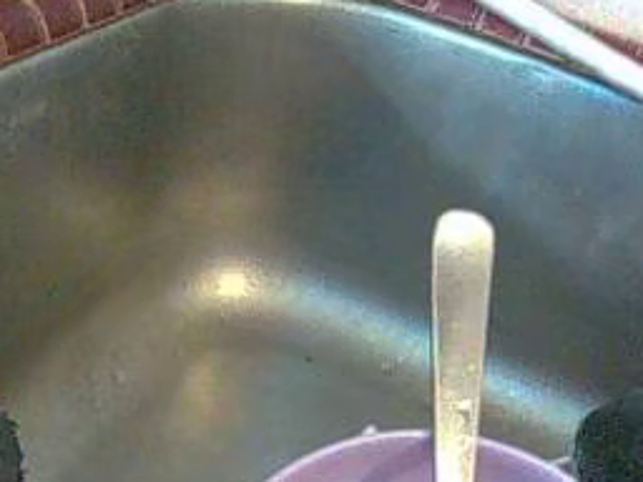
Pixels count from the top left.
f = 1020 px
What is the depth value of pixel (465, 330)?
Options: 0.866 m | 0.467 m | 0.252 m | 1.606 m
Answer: 0.252 m
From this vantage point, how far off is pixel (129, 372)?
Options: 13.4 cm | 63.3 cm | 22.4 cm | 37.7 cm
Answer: 37.7 cm
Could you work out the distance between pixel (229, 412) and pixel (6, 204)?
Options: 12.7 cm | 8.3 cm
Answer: 12.7 cm
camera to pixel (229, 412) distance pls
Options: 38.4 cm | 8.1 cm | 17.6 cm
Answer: 38.4 cm
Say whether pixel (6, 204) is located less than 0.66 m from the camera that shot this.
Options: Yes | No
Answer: Yes
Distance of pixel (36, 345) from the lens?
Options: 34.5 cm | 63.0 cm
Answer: 34.5 cm
